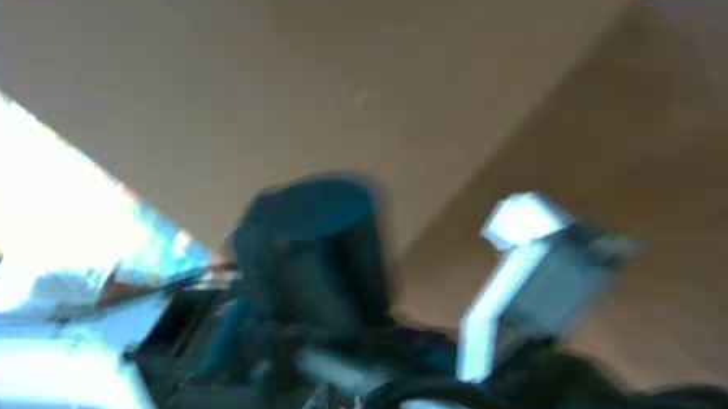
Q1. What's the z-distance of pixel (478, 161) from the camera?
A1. 93.1 cm

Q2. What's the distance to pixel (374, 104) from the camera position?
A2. 90.0 cm

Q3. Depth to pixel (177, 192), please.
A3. 92.8 cm

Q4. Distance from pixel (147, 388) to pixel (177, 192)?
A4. 70.4 cm

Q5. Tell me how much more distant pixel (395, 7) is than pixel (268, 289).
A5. 61.7 cm

